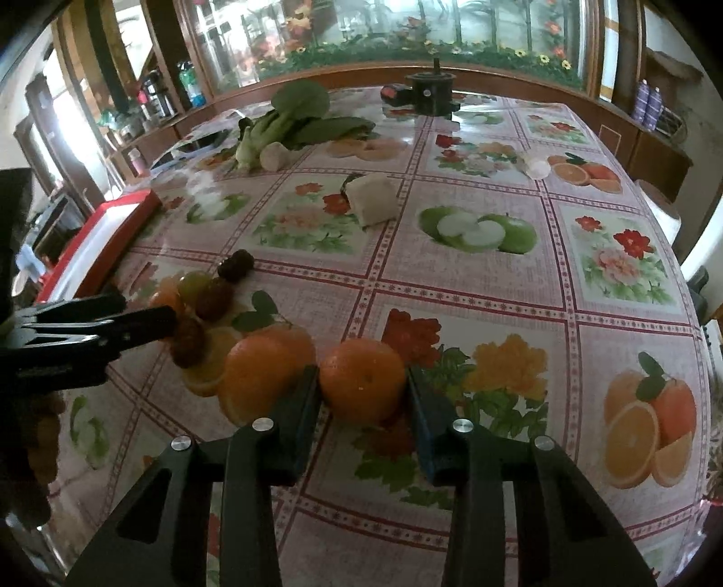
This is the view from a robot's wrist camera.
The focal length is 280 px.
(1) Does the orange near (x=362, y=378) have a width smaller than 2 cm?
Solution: no
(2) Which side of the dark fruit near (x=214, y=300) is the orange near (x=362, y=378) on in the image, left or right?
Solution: right
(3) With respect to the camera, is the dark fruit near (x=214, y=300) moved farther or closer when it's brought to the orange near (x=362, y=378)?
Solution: closer
